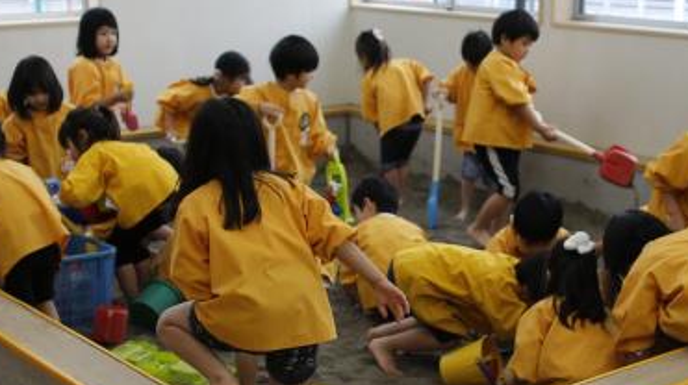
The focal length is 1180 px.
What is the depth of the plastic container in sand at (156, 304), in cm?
498.0
